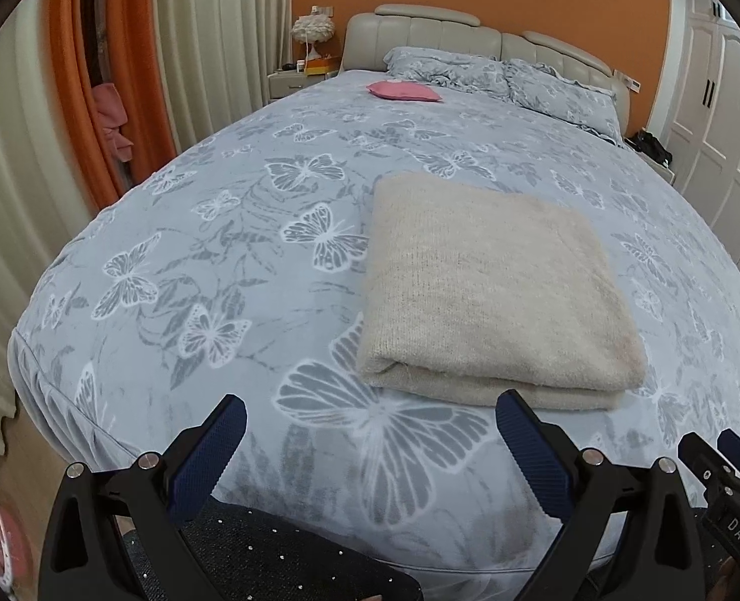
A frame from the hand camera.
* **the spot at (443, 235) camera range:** 22 cm.
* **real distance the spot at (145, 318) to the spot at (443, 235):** 28 cm.
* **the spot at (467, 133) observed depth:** 65 cm.
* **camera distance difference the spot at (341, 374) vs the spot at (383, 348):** 5 cm.
